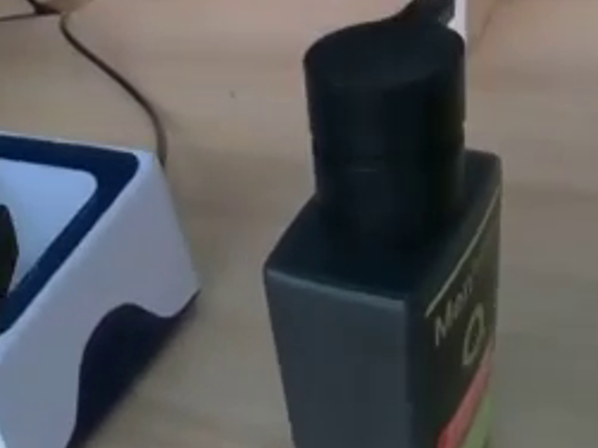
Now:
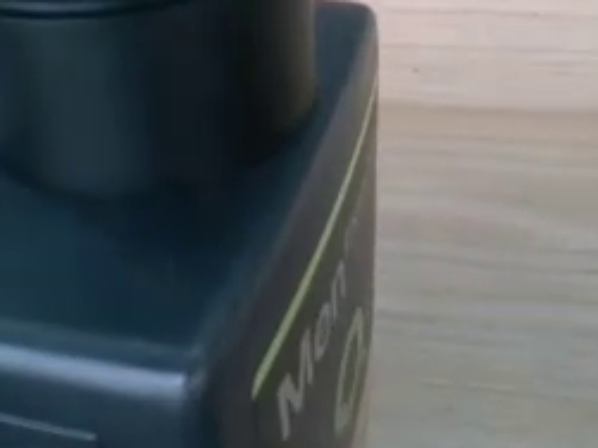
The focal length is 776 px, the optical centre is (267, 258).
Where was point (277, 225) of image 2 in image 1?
[439, 251]
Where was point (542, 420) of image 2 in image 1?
out of view
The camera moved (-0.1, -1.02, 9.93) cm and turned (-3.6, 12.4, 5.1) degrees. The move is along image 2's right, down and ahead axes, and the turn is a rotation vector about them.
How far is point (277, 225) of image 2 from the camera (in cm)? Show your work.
Same point in image 1: (439, 251)
Lens distortion: small
Without the rotation = (439, 251) rotated by (3.6, -12.4, -5.1) degrees = (265, 195)
Shift in y = 195 - 225 = -30 px
Pixels from centre = 195 - 258 = -63 px
Depth = (focal length * move down - pixels from centre * move ahead) / shift = (776 * (-1.02) - (-63) * 9.93) / (-30) = (-791.52 - (-625.59)) / (-30) = -165.93 / (-30) = 5.5 cm
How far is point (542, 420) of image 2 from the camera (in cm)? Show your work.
Same point in image 1: out of view, so can't triangulate
Estimated depth: about 17.2 cm
